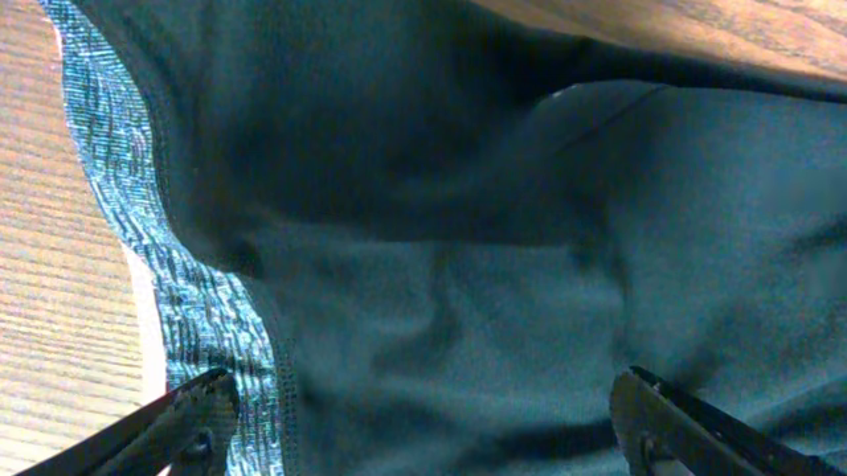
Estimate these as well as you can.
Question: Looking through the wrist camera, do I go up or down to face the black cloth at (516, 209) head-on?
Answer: It's up.

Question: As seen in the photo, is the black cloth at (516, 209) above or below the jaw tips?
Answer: In the photo, the black cloth at (516, 209) is above the jaw tips.

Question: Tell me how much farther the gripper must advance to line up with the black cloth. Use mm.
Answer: 65mm from the fingertips.

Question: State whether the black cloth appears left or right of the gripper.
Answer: Easy: right.

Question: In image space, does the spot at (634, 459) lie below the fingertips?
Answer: Yes.

